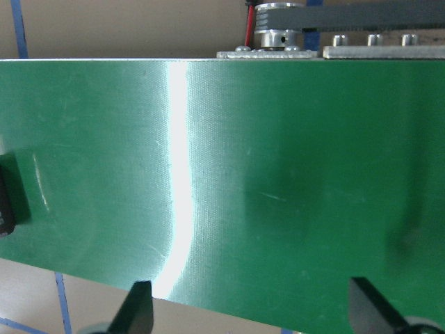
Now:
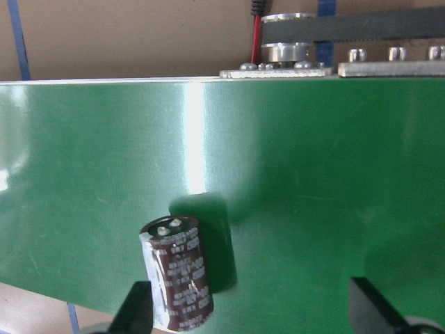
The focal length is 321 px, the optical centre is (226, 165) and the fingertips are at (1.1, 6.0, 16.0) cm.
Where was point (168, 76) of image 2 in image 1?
[169, 57]
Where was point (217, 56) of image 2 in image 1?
[214, 42]
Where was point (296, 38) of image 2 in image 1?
[286, 26]
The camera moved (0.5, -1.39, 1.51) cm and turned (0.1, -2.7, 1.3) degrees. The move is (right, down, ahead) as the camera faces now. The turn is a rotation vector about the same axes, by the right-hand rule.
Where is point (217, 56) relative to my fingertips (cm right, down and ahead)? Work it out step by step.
Match in image 1: (214, 42)
Lens distortion: small
Without the rotation = (214, 42) rotated by (-0.1, 2.7, -1.3) degrees = (226, 43)
Shift in y = 43 − 56 = -13 px
Pixels from centre = 43 − 165 = -122 px
Depth = (focal length × move down − pixels from centre × move ahead) / shift = (321 × (-1.39) − (-122) × 1.51) / (-13) = (-446.19 − (-184.22)) / (-13) = -261.97 / (-13) = 20.2 cm
Right of the camera = (x − centre x) × depth / focal length = (217 − 226) × 20.2 / 321 = -0.6 cm
Down from the camera = (y − centre y) × depth / focal length = (56 − 165) × 20.2 / 321 = -6.9 cm
From the fingertips = (right, down, depth) − fingertips = (-0.6, -6.9, 20.2) − (1.1, 6.0, 16.0) = (-1.7, -12.9, 4.2) cm
Would the fingertips close on that exact spot? no
